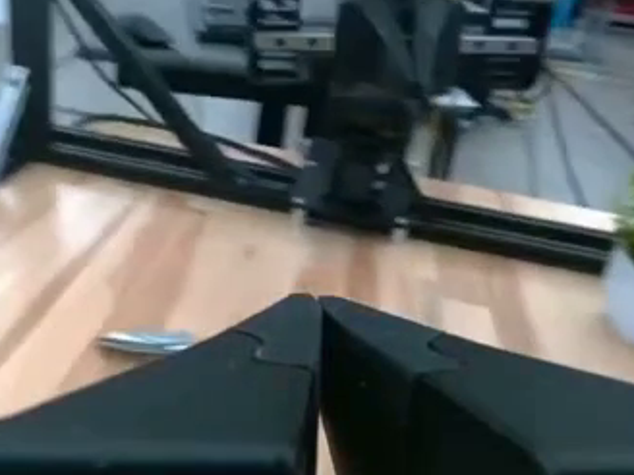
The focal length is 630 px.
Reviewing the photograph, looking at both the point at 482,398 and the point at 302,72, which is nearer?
the point at 482,398

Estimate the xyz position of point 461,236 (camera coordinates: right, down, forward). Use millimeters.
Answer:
(148, -2, 674)

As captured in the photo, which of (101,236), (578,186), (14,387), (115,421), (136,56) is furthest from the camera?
(578,186)

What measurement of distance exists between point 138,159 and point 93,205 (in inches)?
3.61

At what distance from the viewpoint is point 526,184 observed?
113.96 inches

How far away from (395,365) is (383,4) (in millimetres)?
331

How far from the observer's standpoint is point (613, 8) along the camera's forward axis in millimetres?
4720

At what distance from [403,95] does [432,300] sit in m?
0.28

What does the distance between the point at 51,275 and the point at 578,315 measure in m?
0.47

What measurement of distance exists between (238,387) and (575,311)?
59.5 cm

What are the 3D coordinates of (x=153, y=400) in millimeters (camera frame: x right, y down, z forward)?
(-15, 14, 55)

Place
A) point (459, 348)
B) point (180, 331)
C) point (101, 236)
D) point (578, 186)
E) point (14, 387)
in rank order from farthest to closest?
1. point (578, 186)
2. point (101, 236)
3. point (180, 331)
4. point (14, 387)
5. point (459, 348)

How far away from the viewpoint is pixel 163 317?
0.48 meters

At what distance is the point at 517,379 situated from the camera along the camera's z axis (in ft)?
0.21

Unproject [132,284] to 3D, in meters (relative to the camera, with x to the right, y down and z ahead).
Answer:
(-0.155, 0.039, 0.515)

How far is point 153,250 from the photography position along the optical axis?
1.854 feet

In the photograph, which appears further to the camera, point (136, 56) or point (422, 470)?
point (136, 56)

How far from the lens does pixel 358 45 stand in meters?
0.37

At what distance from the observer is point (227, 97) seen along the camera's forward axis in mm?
951

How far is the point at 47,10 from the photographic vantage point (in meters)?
0.60

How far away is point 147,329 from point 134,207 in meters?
0.20

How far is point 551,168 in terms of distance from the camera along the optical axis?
123.63 inches

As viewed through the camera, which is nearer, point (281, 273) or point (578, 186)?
point (281, 273)
